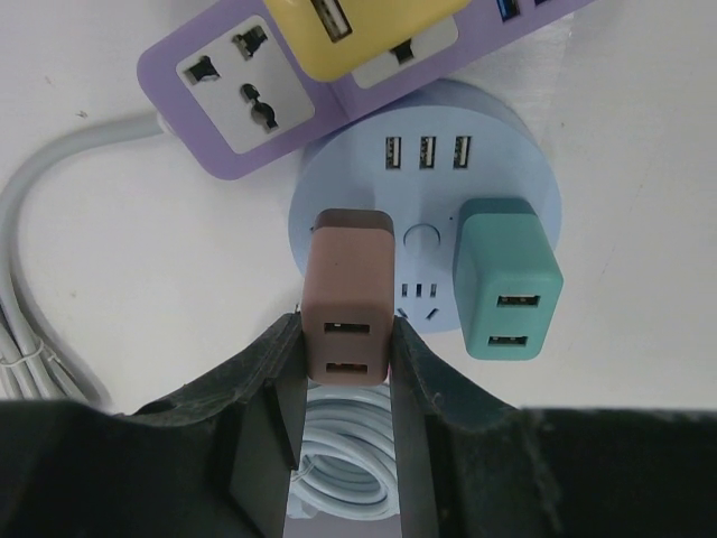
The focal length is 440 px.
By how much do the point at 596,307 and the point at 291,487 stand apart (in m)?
0.200

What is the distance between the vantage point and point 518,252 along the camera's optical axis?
5.61 inches

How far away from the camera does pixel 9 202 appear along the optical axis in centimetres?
20.4

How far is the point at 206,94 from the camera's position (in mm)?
144

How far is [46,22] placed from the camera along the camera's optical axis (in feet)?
0.521

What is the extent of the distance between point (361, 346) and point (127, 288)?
17.3 cm

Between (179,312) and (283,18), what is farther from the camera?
(179,312)

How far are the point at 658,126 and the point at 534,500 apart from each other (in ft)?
0.645

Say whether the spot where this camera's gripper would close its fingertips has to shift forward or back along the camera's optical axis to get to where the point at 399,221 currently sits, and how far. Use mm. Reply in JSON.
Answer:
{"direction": "forward", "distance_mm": 27}

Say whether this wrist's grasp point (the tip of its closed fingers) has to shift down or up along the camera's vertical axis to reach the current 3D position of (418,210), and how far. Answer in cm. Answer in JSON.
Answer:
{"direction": "up", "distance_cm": 4.1}

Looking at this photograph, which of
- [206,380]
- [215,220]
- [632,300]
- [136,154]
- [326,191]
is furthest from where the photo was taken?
[632,300]

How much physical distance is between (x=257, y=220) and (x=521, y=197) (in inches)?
4.69

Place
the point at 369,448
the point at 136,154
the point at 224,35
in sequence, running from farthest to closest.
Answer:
the point at 369,448
the point at 136,154
the point at 224,35

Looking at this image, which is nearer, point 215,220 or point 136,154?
point 136,154

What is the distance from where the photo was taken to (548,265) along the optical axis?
0.138 meters

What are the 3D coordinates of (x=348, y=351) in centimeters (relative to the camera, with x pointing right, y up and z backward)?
(-0.4, -2.3, -12.8)

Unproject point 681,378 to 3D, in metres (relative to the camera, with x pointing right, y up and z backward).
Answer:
(0.203, -0.067, -0.276)

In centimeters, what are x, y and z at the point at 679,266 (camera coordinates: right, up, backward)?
(16.1, 0.4, -22.0)

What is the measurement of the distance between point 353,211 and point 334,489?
0.234 meters

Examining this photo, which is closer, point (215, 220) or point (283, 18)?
point (283, 18)

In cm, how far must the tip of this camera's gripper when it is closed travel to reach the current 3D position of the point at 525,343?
6.1

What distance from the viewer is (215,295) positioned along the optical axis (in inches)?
9.50

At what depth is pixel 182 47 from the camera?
0.136 meters

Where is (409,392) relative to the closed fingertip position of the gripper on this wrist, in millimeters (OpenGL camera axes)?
(13, -6, 69)

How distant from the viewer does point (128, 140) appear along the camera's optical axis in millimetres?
184

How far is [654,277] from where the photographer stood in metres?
0.225
